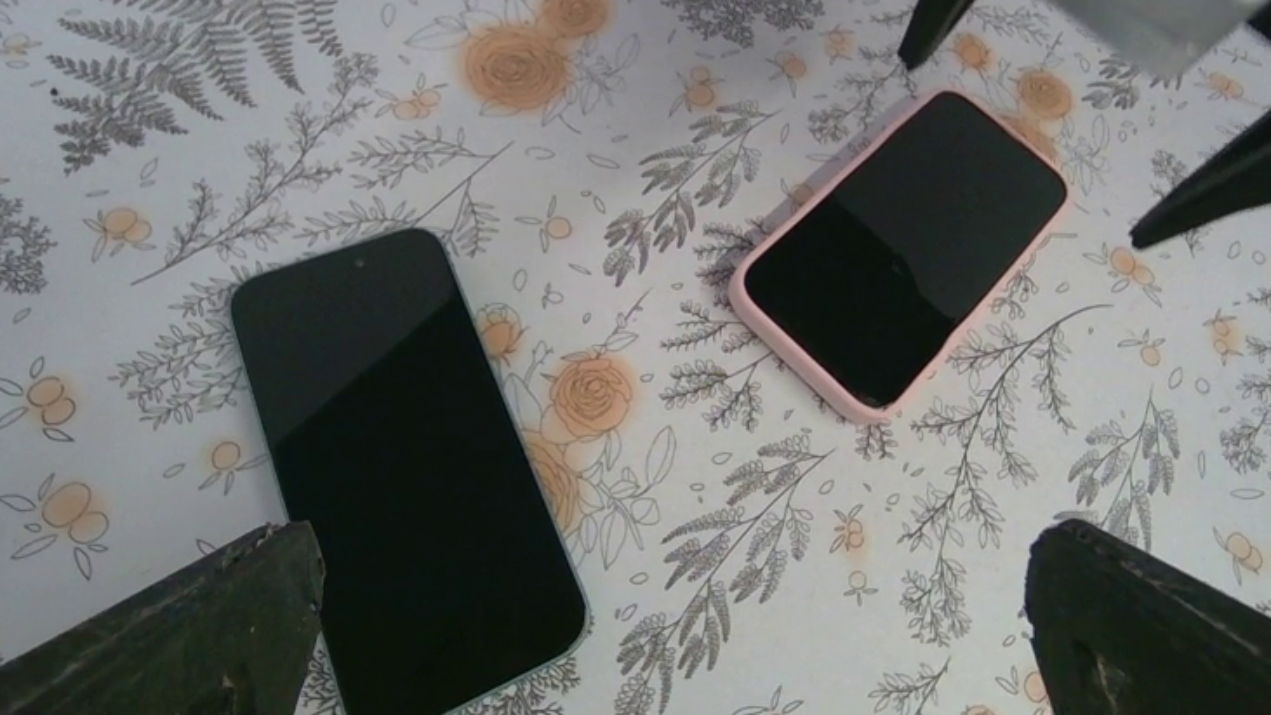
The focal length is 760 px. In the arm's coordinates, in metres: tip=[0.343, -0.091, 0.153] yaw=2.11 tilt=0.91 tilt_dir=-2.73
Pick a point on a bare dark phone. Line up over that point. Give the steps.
Bare dark phone: at (451, 606)
Where the gripper would land: (596, 625)
Offset right in the image: about -0.043 m
Offset up in the image: about 0.005 m
Image right, in the arm's axes = (cos(yaw), sin(yaw)) = (cos(2.11), sin(2.11)) = (-0.513, 0.858)
Image up, in the arm's axes = (-sin(yaw), cos(yaw)) = (-0.858, -0.513)
Move = offset right * image right + offset up * image up = -0.043 * (-0.513, 0.858) + 0.005 * (-0.858, -0.513) = (0.018, -0.039) m
Target = tip + move = (0.343, -0.091) + (0.018, -0.039) = (0.361, -0.130) m
Length of the move = sqrt(0.018^2 + (-0.039)^2) = 0.043 m
Lined up to begin with (within 0.02 m)? 0.043 >= 0.02, so no
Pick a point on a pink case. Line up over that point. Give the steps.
Pink case: at (856, 411)
Where the gripper would land: (596, 625)
Offset right in the image: about 0.086 m
Offset up in the image: about 0.068 m
Image right, in the arm's axes = (cos(yaw), sin(yaw)) = (cos(2.11), sin(2.11)) = (-0.513, 0.858)
Image up, in the arm's axes = (-sin(yaw), cos(yaw)) = (-0.858, -0.513)
Move = offset right * image right + offset up * image up = 0.086 * (-0.513, 0.858) + 0.068 * (-0.858, -0.513) = (-0.102, 0.039) m
Target = tip + move = (0.343, -0.091) + (-0.102, 0.039) = (0.241, -0.052) m
Length of the move = sqrt((-0.102)^2 + 0.039^2) = 0.109 m
Lined up to begin with (within 0.02 m)? 0.109 >= 0.02, so no
